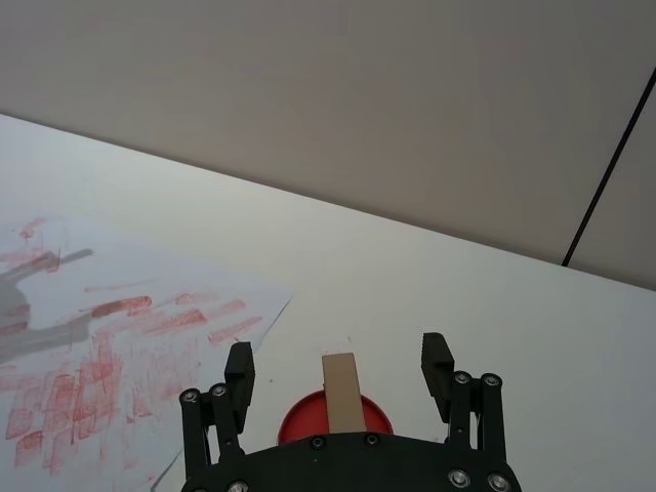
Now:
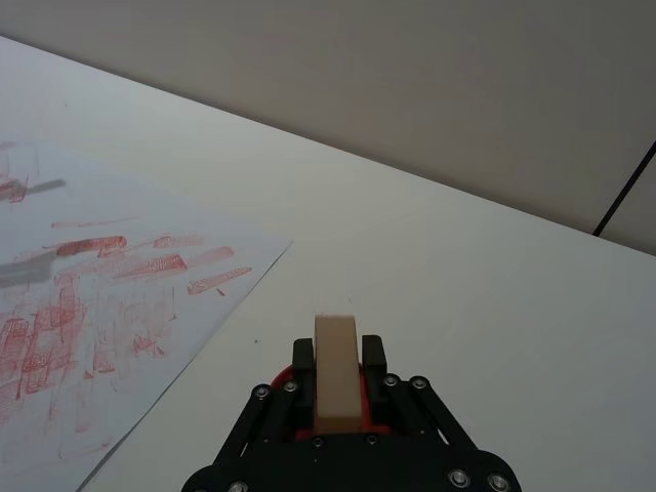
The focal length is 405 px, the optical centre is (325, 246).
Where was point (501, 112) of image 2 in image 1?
[468, 166]
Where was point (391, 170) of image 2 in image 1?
[378, 220]
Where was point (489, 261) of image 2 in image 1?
[470, 296]
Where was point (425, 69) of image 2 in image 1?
[400, 134]
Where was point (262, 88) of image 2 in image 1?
[260, 155]
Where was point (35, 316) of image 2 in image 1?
[79, 371]
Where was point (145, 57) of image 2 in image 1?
[153, 133]
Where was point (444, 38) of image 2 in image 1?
[413, 109]
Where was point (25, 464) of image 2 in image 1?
out of view
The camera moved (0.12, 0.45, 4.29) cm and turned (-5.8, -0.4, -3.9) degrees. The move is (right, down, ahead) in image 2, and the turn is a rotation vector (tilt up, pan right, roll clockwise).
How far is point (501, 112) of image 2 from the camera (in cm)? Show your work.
Match in image 1: (468, 166)
Lens distortion: small
Without the rotation = (468, 166) rotated by (5.8, 0.4, 3.9) degrees = (481, 133)
Disparity in y = 133 - 112 = 21 px
Pixels from centre = 133 - 246 = -113 px
Depth = (focal length * move down - pixels from centre * move ahead) / disparity = (405 * 0.45 - (-113) * 4.29) / 21 = (182.25 - (-484.77)) / 21 = 667.02 / 21 = 31.8 cm
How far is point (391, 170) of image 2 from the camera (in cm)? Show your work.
Match in image 1: (378, 220)
Lens distortion: small
Without the rotation = (378, 220) rotated by (5.8, 0.4, 3.9) degrees = (385, 182)
Disparity in y = 182 - 170 = 12 px
Pixels from centre = 182 - 246 = -64 px
Depth = (focal length * move down - pixels from centre * move ahead) / disparity = (405 * 0.45 - (-64) * 4.29) / 12 = (182.25 - (-274.56)) / 12 = 456.81 / 12 = 38.1 cm
